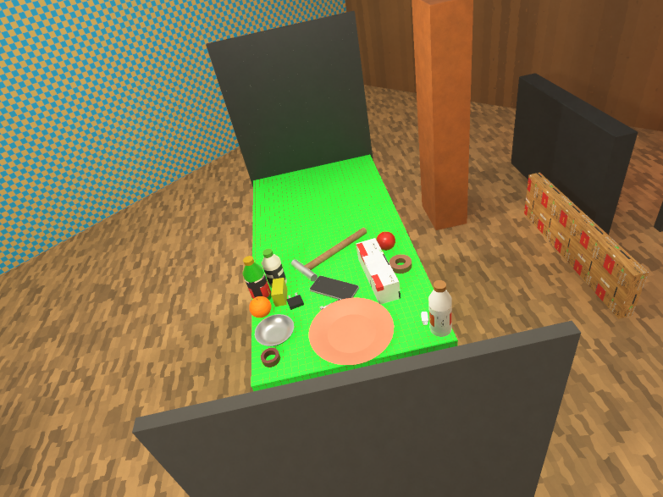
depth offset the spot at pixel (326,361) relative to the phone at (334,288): -0.6 feet
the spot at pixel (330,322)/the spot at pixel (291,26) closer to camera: The spot at pixel (330,322)
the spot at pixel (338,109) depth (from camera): 6.0 feet
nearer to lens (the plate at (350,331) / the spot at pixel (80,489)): The plate at (350,331)
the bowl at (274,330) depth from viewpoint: 4.1 feet
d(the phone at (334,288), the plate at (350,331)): 0.6 feet
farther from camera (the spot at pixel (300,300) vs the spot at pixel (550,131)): The spot at pixel (550,131)
